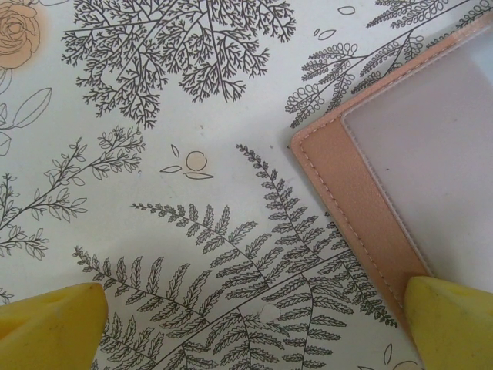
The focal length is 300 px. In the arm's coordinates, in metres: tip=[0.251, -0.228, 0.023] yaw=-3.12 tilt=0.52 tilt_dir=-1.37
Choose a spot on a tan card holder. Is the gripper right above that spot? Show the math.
Tan card holder: pixel (397, 162)
Spot straight below the gripper: (257, 287)
Error right in the image ≈ 0.046 m
Error up in the image ≈ 0.042 m
Image right, in the arm's axes = (cos(yaw), sin(yaw)) = (cos(-3.12), sin(-3.12)) = (-1.000, -0.022)
Image up, in the arm's axes = (-sin(yaw), cos(yaw)) = (0.022, -1.000)
Move = error right × image right + error up × image up = 0.046 × (-1.000, -0.022) + 0.042 × (0.022, -1.000) = (-0.045, -0.043) m
Target = tip + move = (0.251, -0.228) + (-0.045, -0.043) = (0.206, -0.271) m
Distance to move = √((-0.045)² + (-0.043)²) = 0.062 m
Lined up (within 0.02 m)? 0.062 ≥ 0.02, so no
